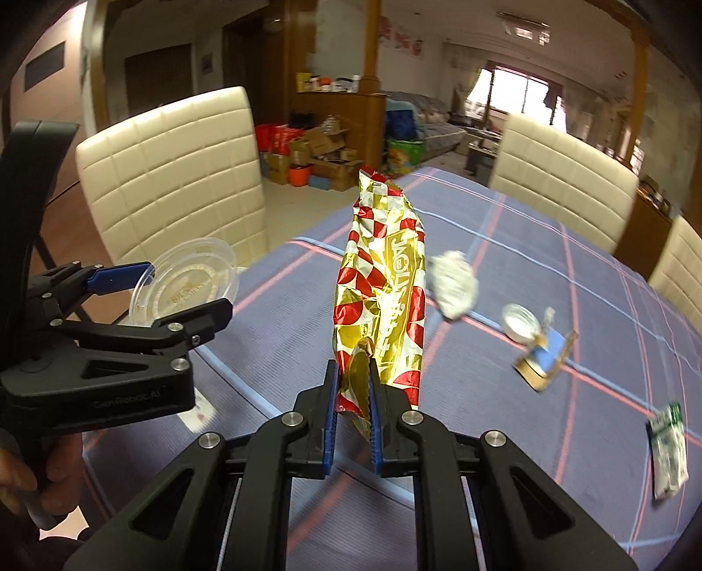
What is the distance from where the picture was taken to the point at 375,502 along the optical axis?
12.8 centimetres

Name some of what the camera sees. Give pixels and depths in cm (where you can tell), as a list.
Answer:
- green packet (669, 450)
- gold-red wrapper (382, 299): 15.4 cm
- small cup (520, 330): 21.4 cm

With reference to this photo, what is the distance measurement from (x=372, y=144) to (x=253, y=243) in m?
1.846

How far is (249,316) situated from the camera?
226mm

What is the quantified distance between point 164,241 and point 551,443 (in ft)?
2.175

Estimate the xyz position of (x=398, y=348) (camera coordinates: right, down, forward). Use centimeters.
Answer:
(2.5, 2.5, 13.5)

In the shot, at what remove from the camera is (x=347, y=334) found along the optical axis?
13.1 centimetres

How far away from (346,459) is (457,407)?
0.087 metres

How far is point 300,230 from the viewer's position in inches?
68.90

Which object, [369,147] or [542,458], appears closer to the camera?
[542,458]

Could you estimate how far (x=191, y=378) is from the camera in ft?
0.264

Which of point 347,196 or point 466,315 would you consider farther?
point 347,196

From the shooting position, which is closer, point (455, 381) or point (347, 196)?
point (455, 381)

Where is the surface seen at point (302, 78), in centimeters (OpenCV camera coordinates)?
(-45.2, -207.1, 188.2)

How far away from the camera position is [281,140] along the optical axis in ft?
6.753

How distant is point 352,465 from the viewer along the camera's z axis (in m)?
0.145

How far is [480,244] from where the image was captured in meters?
0.326

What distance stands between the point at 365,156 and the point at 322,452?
93.84 inches
